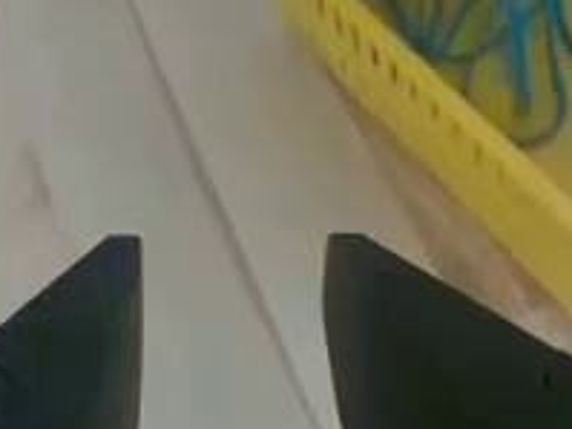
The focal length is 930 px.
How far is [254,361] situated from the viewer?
0.240 m

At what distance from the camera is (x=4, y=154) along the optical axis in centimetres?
26.7

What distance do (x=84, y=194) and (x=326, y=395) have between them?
0.086 metres

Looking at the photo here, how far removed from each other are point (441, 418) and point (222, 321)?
0.168 meters

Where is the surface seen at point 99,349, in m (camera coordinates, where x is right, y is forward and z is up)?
(-0.015, 0.076, -0.011)

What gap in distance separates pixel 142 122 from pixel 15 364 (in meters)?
0.205

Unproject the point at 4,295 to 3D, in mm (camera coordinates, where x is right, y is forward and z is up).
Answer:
(-76, 247, -22)

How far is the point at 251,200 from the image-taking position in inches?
10.24

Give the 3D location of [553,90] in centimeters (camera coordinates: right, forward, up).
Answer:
(7.3, 27.1, 3.5)

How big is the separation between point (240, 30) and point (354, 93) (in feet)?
0.137

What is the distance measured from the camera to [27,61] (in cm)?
28.2

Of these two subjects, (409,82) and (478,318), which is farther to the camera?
(409,82)

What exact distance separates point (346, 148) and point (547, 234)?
7.4cm

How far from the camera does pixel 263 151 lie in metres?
0.267

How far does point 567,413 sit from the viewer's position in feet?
0.233

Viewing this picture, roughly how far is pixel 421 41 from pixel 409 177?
1.74 inches

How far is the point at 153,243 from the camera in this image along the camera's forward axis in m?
0.254

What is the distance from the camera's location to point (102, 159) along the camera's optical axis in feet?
0.872

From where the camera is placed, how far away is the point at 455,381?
76 millimetres
